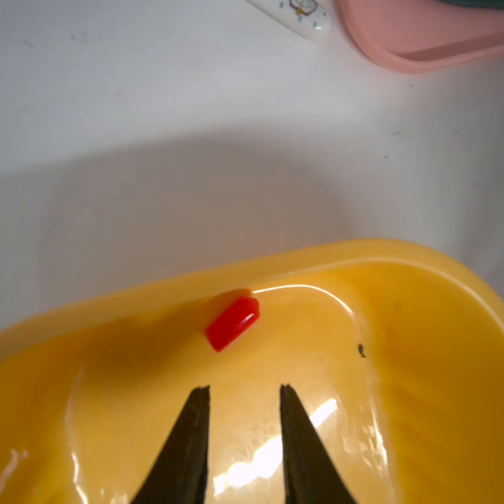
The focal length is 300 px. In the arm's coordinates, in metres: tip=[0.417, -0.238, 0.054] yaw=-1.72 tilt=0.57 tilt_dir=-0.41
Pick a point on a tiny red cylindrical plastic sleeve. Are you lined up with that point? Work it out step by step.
Tiny red cylindrical plastic sleeve: pixel (241, 314)
Going straight down, the gripper lands at: (231, 360)
Error right in the picture ≈ 0.004 m
Error up in the picture ≈ 0.020 m
Picture right, in the arm's axes = (cos(yaw), sin(yaw)) = (cos(-1.72), sin(-1.72)) = (-0.149, -0.989)
Picture up, in the arm's axes = (-sin(yaw), cos(yaw)) = (0.989, -0.149)
Move = error right × picture right + error up × picture up = 0.004 × (-0.149, -0.989) + 0.020 × (0.989, -0.149) = (0.019, -0.007) m
Target = tip + move = (0.417, -0.238) + (0.019, -0.007) = (0.436, -0.245) m
Distance to move = √(0.019² + (-0.007)²) = 0.02025 m
Lined up (within 0.02 m)? 0.02025 ≥ 0.02, so no
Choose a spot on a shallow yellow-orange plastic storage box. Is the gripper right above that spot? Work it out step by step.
Shallow yellow-orange plastic storage box: pixel (43, 420)
Going straight down, the gripper lands at: (231, 360)
Error right in the picture ≈ -0.071 m
Error up in the picture ≈ -0.015 m
Picture right, in the arm's axes = (cos(yaw), sin(yaw)) = (cos(-1.72), sin(-1.72)) = (-0.149, -0.989)
Picture up, in the arm's axes = (-sin(yaw), cos(yaw)) = (0.989, -0.149)
Move = error right × picture right + error up × picture up = -0.071 × (-0.149, -0.989) + (-0.015) × (0.989, -0.149) = (-0.004, 0.072) m
Target = tip + move = (0.417, -0.238) + (-0.004, 0.072) = (0.413, -0.166) m
Distance to move = √((-0.004)² + 0.072²) = 0.072 m
Lined up (within 0.02 m)? 0.072 ≥ 0.02, so no
